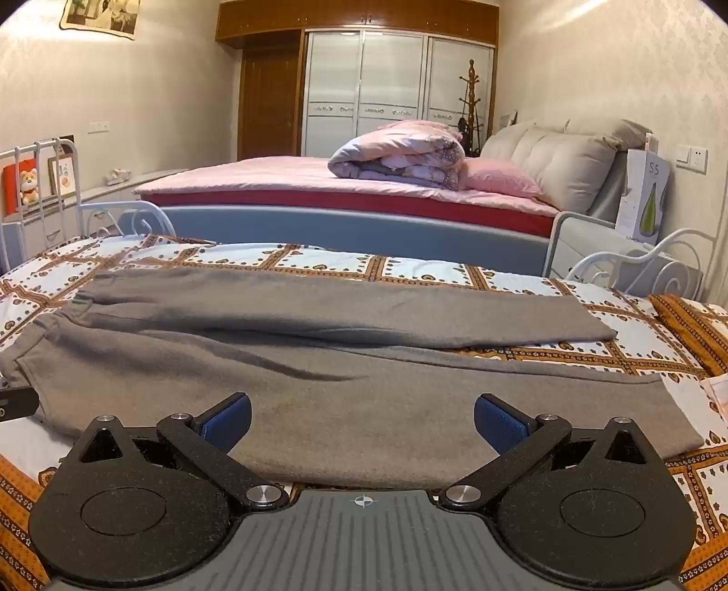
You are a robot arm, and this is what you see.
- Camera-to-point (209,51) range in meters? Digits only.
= 2.91
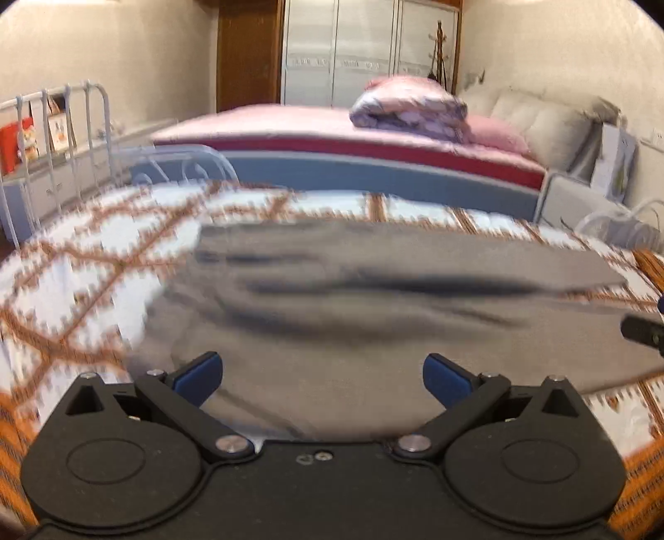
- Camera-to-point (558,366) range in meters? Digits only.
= 0.28
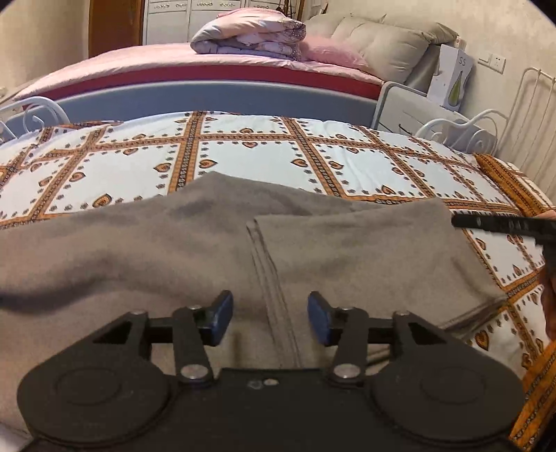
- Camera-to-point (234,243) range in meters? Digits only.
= 0.22
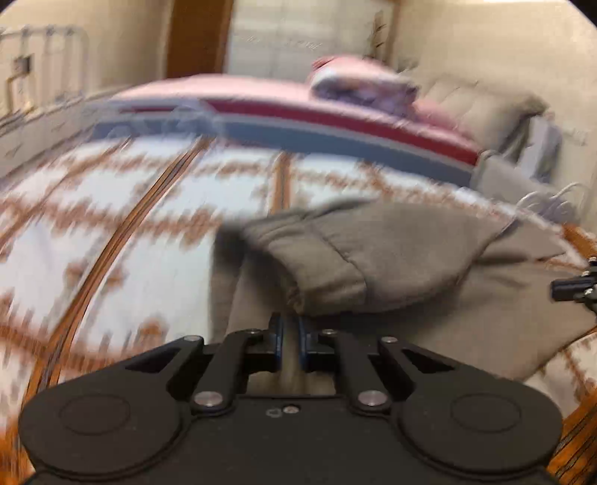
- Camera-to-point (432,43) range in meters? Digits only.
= 2.01
